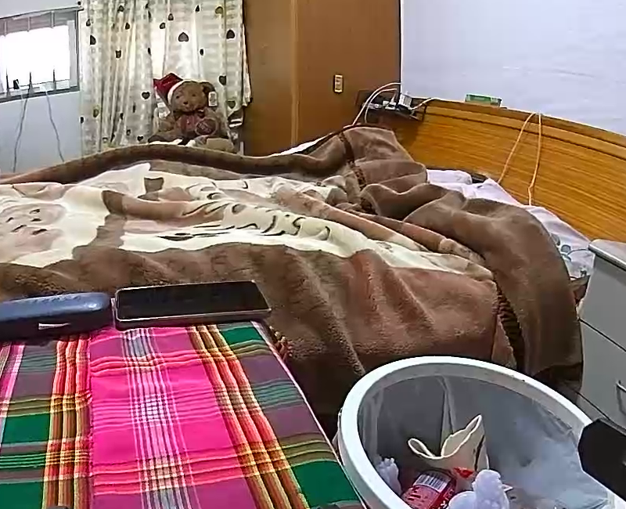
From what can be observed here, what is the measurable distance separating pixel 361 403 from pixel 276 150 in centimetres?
208.5

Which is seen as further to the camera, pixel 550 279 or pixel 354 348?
pixel 550 279

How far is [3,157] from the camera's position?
2286 millimetres

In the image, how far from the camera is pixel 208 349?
412 millimetres

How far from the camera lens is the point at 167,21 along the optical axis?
2453 millimetres

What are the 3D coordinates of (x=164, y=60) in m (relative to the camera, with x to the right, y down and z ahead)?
(-0.753, -1.147, 2.517)

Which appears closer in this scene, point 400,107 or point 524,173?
point 524,173

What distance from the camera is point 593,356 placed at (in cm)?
84.5

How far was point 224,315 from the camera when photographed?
0.469m

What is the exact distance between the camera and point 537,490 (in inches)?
14.49

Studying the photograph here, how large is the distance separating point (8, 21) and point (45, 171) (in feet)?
4.808

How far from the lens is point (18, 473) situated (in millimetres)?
236

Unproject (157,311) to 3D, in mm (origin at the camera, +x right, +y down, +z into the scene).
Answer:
(-154, 54, 460)

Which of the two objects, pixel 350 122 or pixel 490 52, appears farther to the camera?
pixel 350 122

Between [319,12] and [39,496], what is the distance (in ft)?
7.207

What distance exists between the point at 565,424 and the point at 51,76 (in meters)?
2.850

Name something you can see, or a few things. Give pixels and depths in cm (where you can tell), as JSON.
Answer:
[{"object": "dark glasses case", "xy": [38, 314]}, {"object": "phone", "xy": [192, 301], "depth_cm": 48.2}]

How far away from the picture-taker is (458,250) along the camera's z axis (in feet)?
3.158
